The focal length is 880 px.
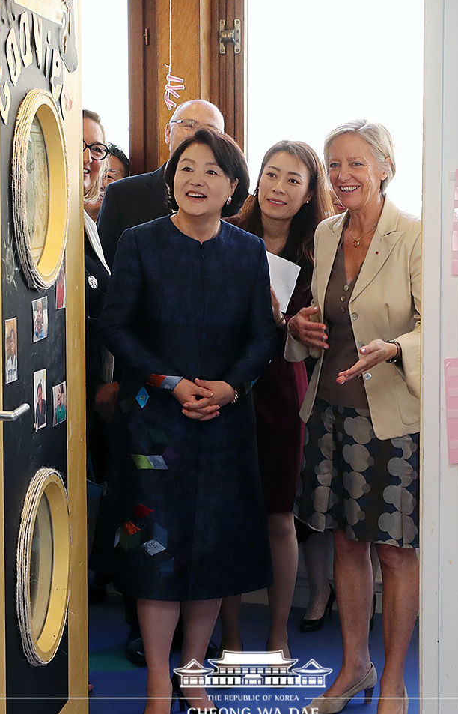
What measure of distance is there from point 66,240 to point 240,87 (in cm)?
60

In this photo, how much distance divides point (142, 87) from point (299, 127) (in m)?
0.44

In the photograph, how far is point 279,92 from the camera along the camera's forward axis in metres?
2.24

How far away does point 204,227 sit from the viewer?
234 cm

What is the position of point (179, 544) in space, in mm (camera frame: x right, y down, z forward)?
(-134, 504, 2390)

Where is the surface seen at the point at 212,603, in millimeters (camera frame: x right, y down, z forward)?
(-46, 674, 2432)

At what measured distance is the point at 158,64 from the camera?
2295 mm

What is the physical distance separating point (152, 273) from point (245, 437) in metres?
0.51

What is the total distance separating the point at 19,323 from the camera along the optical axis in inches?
76.6

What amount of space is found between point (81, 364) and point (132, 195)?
476 mm

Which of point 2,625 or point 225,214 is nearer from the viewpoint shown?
point 2,625

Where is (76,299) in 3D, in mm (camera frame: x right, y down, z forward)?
(-404, -153, 2329)

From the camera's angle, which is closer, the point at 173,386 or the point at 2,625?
the point at 2,625

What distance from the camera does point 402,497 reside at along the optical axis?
7.67 ft

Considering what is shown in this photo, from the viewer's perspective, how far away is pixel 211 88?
2285mm

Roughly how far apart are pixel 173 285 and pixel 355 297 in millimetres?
484

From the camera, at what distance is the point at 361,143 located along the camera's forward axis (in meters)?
2.24

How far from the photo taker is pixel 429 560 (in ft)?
7.39

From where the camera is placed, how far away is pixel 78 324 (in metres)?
2.36

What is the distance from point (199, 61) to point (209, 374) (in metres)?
0.83
